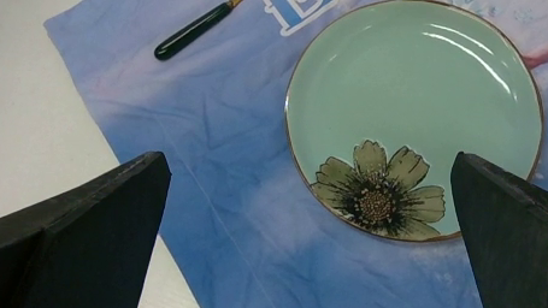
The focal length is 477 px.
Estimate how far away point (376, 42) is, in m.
0.408
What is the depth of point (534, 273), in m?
0.092
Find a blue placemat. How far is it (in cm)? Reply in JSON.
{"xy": [228, 206], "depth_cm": 38.5}
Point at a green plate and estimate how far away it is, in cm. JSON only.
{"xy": [407, 79], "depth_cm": 39.5}
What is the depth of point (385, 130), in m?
0.383
